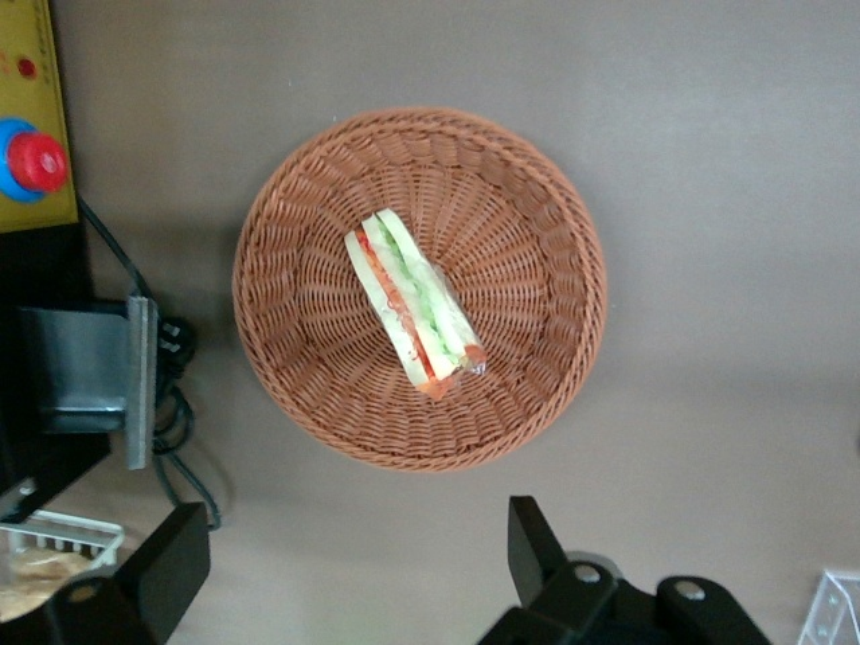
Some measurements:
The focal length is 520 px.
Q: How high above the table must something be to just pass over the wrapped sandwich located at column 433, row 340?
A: 12.5cm
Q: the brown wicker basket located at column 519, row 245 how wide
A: 29.0cm
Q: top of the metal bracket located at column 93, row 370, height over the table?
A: 7.9cm
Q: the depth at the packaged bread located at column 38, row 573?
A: 53.5cm
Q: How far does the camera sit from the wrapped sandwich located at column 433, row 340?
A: 35.7cm
